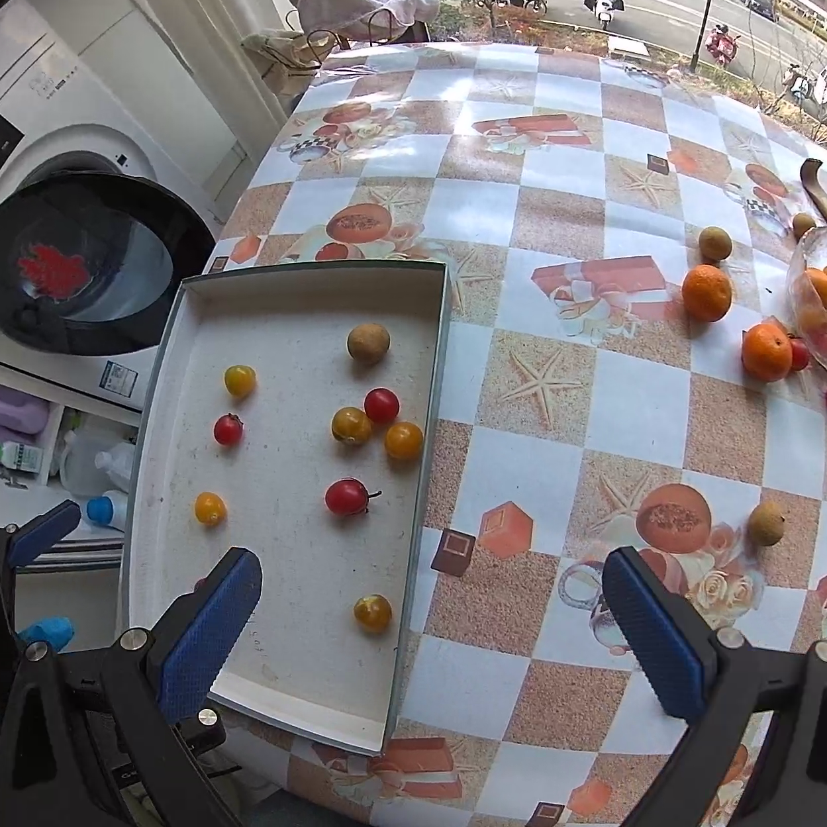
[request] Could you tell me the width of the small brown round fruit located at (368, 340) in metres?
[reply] 0.025 meters
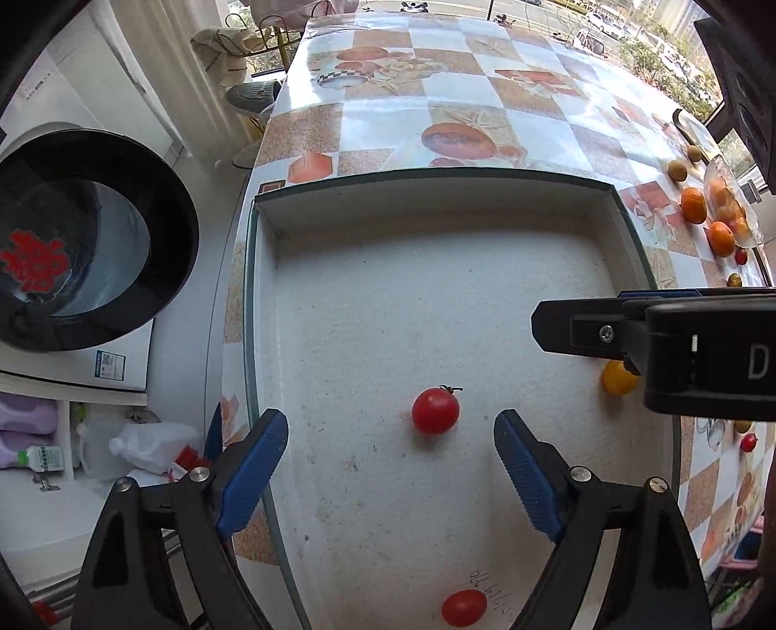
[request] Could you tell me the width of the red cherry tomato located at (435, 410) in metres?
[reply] 0.020 meters
